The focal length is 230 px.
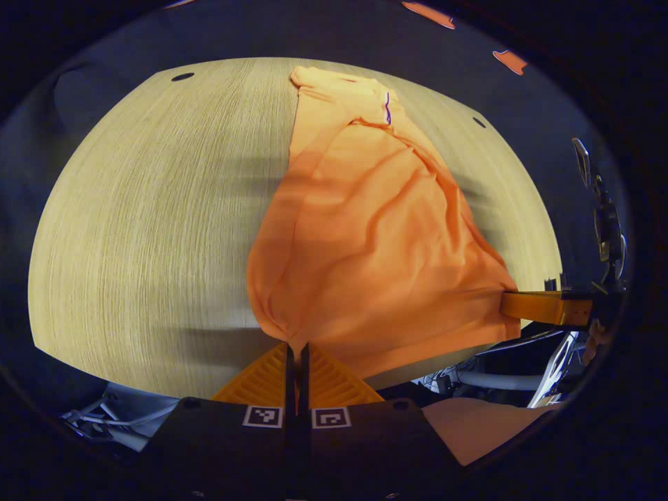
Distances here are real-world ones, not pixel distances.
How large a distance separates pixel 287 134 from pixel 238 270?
0.687 feet

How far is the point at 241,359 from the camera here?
16.1 centimetres

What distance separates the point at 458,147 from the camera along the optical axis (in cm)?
35.3

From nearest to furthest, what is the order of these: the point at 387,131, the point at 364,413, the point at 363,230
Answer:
the point at 364,413 < the point at 363,230 < the point at 387,131

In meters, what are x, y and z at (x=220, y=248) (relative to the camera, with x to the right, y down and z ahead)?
(-0.105, -0.003, 0.188)

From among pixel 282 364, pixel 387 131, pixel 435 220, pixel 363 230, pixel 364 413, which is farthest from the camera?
pixel 387 131

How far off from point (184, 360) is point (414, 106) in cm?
62.1

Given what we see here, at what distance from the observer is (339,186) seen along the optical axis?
231mm

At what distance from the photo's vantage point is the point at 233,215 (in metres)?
0.201

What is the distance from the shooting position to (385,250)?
8.33 inches

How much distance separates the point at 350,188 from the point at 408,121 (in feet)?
0.799

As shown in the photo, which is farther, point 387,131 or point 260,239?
point 387,131

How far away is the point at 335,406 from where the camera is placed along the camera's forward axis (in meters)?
0.075

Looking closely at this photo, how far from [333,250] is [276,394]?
0.473ft

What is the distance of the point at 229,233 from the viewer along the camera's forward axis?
19.4 centimetres

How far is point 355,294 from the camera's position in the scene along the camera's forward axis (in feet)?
0.608

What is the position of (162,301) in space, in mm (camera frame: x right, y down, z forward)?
(-156, 54, 155)

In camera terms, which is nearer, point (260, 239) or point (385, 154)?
point (260, 239)

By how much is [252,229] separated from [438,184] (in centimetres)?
25.3

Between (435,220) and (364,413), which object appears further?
(435,220)

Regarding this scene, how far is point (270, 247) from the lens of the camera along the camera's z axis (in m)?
0.190

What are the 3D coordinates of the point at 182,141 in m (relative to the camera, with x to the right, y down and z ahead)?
(-0.193, -0.171, 0.213)

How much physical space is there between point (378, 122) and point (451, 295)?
29.5cm
